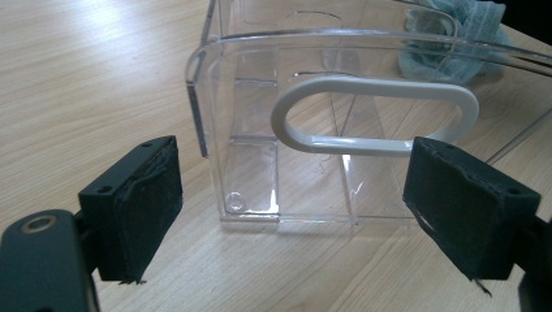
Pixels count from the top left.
A string stretched from the spot at [332, 193] to the spot at [81, 228] would measure eighteen centimetres.
Of the spot at [138, 112] and the spot at [208, 222], the shallower in depth is the spot at [208, 222].
Ranking the spot at [81, 228] and the spot at [332, 193] by depth, the farther comes out as the spot at [332, 193].
The camera sees the spot at [293, 206] at a depth of twenty-two centimetres.
The depth at the spot at [138, 141] is twenty-four centimetres.
